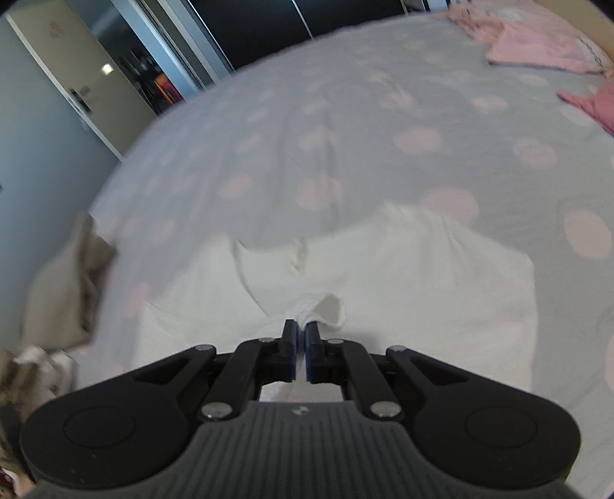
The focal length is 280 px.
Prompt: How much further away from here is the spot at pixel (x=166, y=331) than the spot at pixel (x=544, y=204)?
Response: 4.3 inches.

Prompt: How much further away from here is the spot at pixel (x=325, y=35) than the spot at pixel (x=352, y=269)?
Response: 51.5 inches.

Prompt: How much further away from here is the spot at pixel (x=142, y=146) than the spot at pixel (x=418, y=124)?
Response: 27.2 inches.

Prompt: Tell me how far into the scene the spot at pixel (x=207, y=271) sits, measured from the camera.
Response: 14.3 inches.

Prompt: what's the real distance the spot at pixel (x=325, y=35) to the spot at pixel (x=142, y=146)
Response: 58.7 inches.

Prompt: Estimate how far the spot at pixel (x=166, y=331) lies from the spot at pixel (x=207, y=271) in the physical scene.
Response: 3.8 inches.

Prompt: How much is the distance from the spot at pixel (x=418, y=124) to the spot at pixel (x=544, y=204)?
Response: 9.0 inches.

